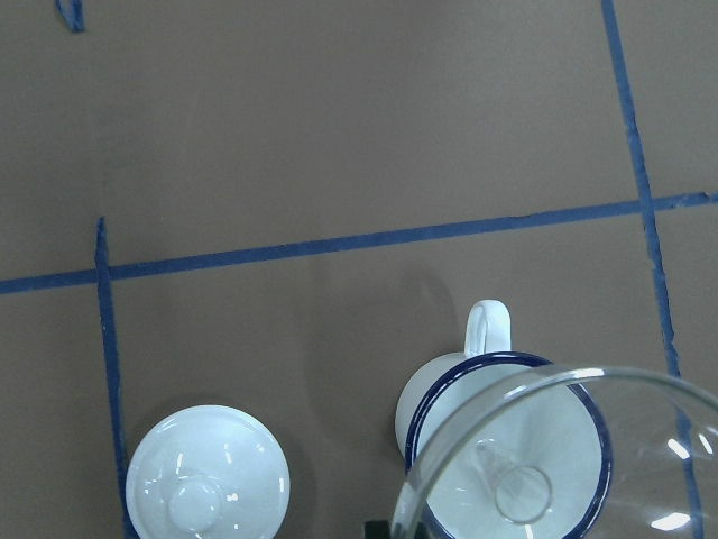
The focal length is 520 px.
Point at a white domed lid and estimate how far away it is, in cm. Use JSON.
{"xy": [208, 474], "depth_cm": 33.9}
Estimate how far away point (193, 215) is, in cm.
37.0
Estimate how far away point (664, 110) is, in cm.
39.3
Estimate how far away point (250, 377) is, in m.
0.36
